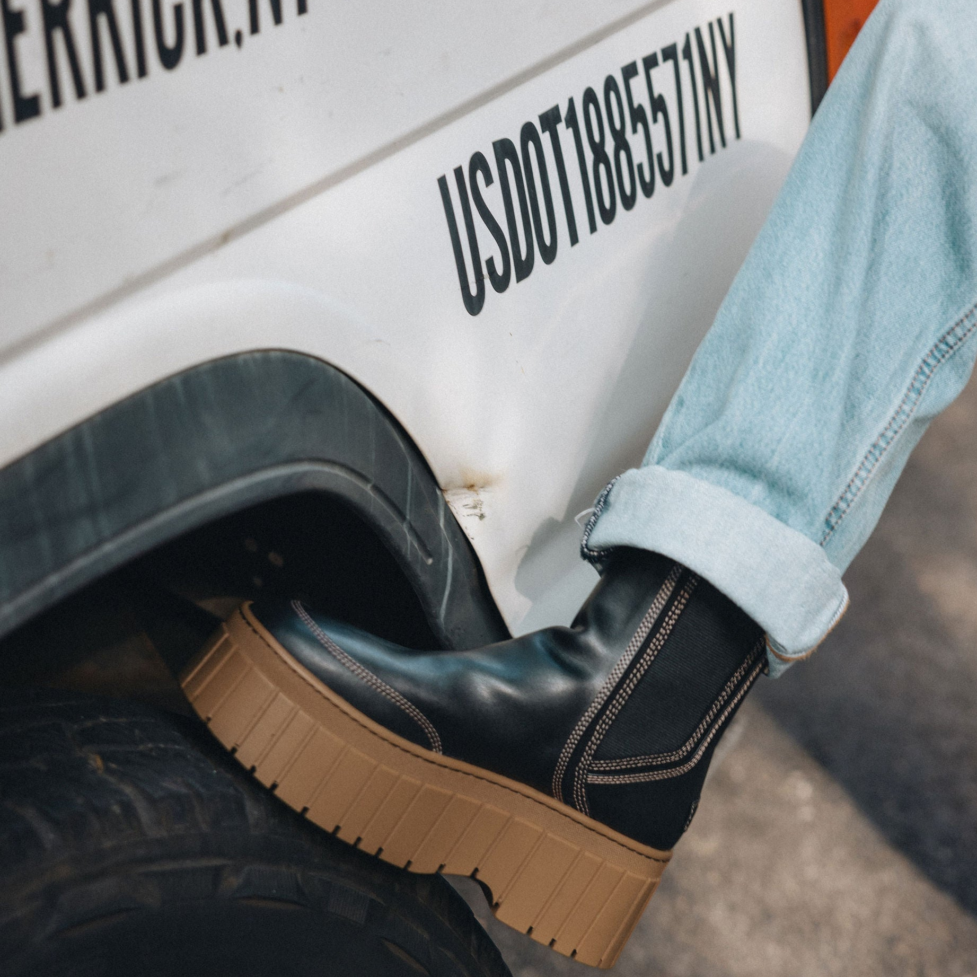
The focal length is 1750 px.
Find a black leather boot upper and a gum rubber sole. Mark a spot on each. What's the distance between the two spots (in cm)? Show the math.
Black leather boot upper: at (566, 694), depth ≈ 97.2 cm
Gum rubber sole: at (420, 799), depth ≈ 94.9 cm
Gap across the image ≈ 9.6 cm
Depth gap = 97.2 - 94.9 = 2.3 cm
Total distance = √(gap across the image² + depth gap²) = √(9.6² + 2.3²) = 9.9 cm
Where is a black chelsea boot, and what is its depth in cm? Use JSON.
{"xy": [500, 741], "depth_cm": 96.7}
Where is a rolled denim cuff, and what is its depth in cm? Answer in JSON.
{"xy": [727, 553], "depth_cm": 95.5}
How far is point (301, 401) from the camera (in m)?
0.852
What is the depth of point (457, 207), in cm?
91.8
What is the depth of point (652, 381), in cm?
108.9
